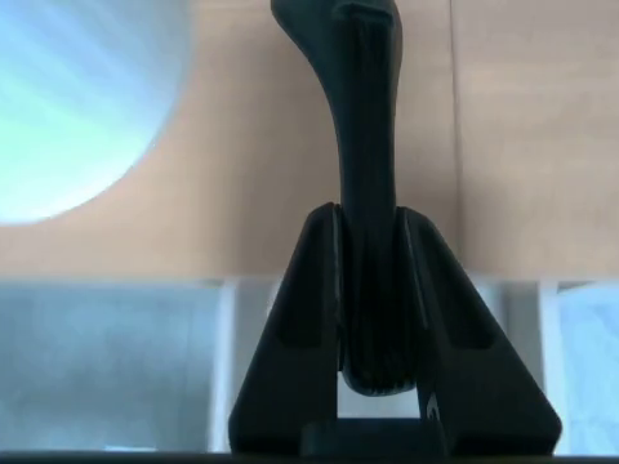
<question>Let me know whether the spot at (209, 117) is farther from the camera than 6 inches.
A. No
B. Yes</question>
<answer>B.</answer>
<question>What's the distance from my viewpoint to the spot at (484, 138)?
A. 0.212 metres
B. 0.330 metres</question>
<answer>A.</answer>
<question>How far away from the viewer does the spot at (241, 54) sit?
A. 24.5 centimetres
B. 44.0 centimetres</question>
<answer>A.</answer>
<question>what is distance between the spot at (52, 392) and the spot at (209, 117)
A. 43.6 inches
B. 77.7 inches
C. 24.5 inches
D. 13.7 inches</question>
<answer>A.</answer>
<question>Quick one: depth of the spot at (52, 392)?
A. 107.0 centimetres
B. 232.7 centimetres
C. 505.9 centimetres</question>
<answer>A.</answer>
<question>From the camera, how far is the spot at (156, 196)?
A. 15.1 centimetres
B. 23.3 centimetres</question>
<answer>B.</answer>
